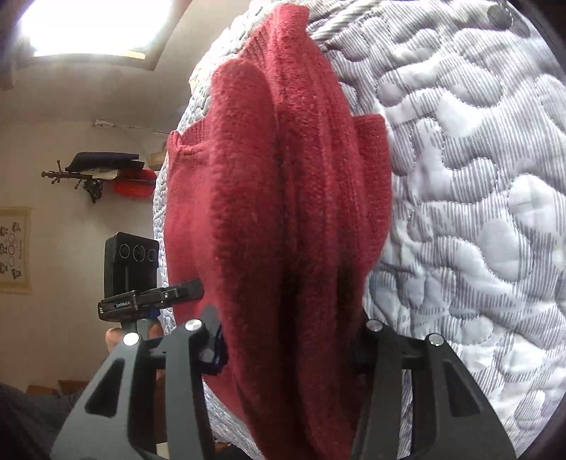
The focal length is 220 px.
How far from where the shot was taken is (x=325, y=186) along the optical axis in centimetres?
7.2

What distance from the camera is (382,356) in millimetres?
62

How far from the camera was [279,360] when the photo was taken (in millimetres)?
77

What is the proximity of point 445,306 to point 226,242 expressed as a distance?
9.1 centimetres

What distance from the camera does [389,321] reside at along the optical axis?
9.4cm

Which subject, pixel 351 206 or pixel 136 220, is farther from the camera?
pixel 136 220

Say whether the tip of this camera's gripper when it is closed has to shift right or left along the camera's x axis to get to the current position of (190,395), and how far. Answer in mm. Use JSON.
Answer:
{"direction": "left", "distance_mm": 28}

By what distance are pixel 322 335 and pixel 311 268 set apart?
0.03 meters

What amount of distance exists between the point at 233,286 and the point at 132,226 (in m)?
2.46

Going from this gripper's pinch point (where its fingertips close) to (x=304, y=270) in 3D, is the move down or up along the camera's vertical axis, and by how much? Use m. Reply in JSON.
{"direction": "up", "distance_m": 0.023}

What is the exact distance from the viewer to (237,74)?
6.1 centimetres

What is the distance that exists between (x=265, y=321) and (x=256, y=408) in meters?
0.05

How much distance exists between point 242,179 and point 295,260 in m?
0.03

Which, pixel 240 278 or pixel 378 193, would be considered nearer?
pixel 240 278

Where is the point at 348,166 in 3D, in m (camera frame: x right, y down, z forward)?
(0.024, -0.025, 0.078)

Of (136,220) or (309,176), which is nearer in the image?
(309,176)

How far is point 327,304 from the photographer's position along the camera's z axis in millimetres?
76

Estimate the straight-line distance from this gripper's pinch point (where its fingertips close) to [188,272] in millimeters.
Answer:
118

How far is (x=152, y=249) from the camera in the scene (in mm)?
264

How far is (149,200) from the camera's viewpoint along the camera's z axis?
2.08m

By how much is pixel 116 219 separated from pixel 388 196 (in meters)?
2.46

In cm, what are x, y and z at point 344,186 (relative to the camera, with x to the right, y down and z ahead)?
(2.2, -1.7, 7.7)

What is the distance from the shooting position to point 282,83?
0.07 metres

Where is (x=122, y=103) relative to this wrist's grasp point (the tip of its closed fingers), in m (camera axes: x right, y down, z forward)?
(-1.700, -1.391, 1.362)

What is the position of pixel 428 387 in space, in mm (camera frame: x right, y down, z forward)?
(49, 52, 46)
